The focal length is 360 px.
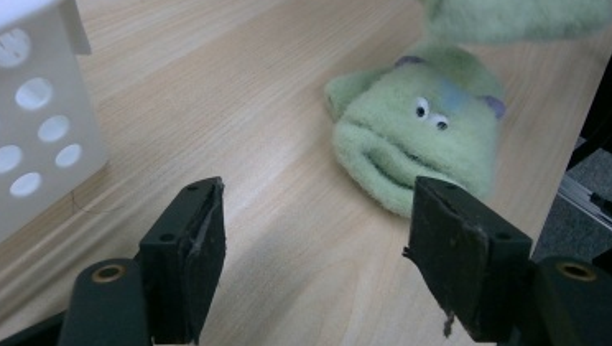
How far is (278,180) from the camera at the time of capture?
6.13 inches

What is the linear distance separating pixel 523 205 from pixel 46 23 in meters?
0.205

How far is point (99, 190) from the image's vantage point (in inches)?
5.29

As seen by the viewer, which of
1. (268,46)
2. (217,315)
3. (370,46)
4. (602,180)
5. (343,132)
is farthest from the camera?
(602,180)

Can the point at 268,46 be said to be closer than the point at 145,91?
No

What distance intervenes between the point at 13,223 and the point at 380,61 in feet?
0.630

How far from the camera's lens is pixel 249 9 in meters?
0.212

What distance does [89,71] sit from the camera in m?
0.162

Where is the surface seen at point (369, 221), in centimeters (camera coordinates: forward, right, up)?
(15.6, 2.7, -2.1)

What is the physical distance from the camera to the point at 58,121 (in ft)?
0.335

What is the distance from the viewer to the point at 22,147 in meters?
0.097

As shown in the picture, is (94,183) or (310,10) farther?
(310,10)

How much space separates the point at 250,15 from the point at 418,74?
0.104m

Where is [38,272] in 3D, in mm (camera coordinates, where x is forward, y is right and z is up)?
(115, -90, -33)

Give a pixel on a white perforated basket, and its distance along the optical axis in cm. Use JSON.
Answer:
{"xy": [9, 102], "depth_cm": 8.4}

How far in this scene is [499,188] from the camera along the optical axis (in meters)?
0.184

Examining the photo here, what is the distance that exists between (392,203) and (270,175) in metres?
0.053

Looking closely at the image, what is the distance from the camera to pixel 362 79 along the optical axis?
7.08 inches
